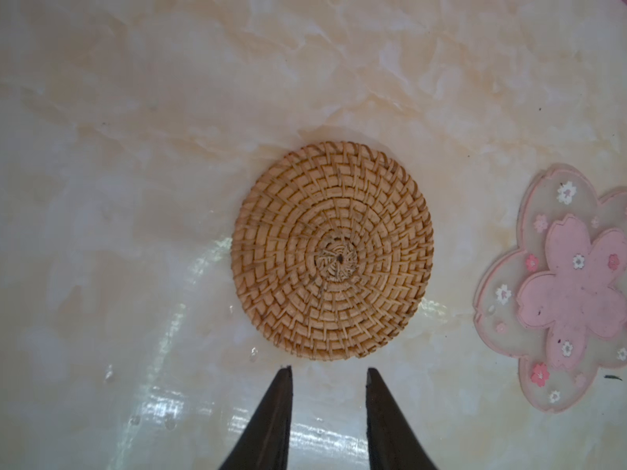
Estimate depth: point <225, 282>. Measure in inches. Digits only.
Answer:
5.3
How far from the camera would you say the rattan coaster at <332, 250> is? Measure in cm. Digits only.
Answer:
13.7
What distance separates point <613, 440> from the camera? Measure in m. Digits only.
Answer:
0.188
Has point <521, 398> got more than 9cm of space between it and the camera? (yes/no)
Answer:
yes
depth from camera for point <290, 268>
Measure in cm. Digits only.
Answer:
13.3
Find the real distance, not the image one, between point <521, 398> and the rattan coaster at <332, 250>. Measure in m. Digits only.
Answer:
0.166
